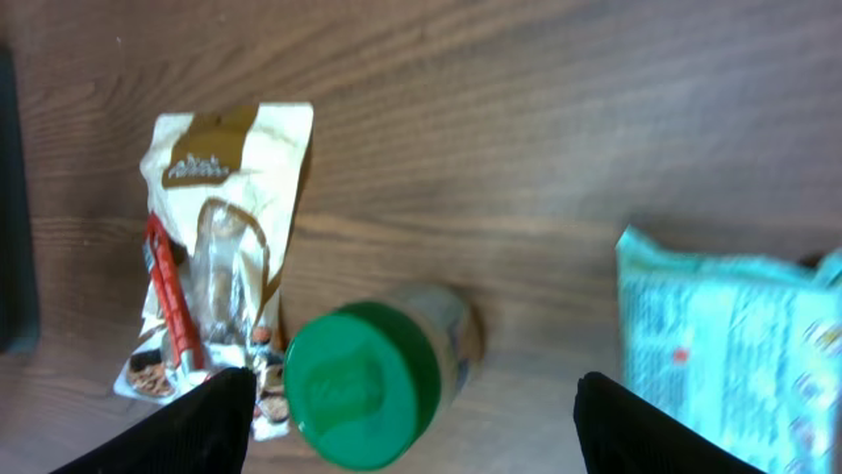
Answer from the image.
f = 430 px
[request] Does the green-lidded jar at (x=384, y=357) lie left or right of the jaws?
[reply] Left, that's it.
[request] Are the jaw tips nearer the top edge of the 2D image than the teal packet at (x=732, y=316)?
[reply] No.
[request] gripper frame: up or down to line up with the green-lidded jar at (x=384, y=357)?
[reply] Move the gripper down.
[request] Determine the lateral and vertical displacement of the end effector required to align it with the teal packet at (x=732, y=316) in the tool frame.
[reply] Shift 4.7in right and 1.0in down.
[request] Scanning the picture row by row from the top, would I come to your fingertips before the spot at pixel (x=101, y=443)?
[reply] Yes.
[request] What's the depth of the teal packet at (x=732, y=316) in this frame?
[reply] I'd estimate 6.4in.
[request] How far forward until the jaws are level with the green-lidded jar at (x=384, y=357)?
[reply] 2.2in from the fingertips.
